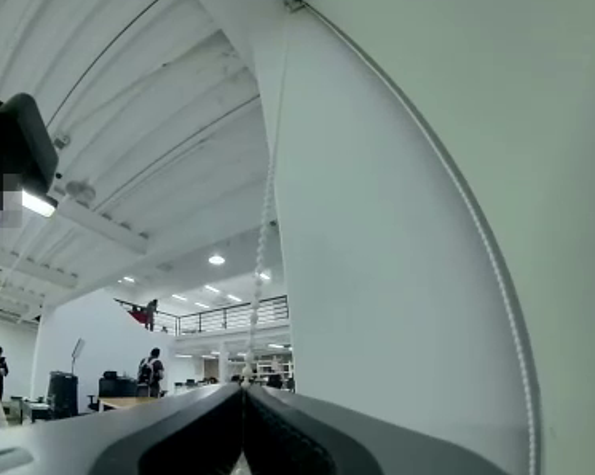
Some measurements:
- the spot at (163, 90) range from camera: 110 cm
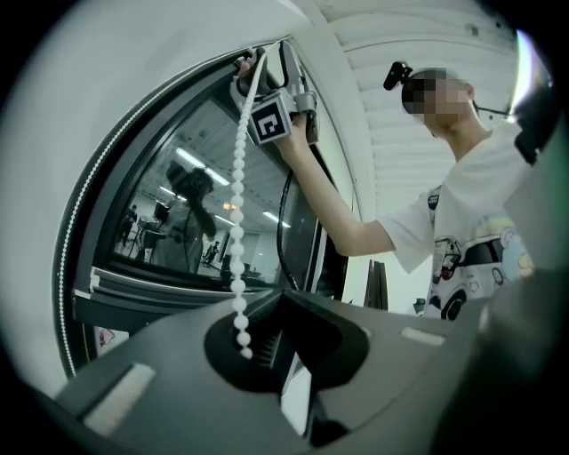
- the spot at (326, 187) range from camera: 24 cm
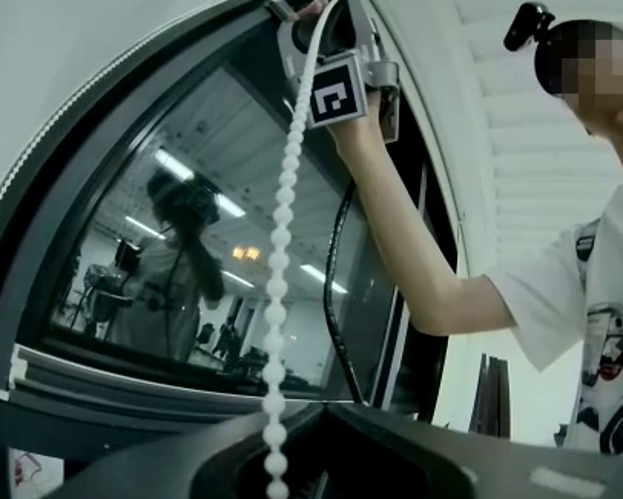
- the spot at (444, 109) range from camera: 104 cm
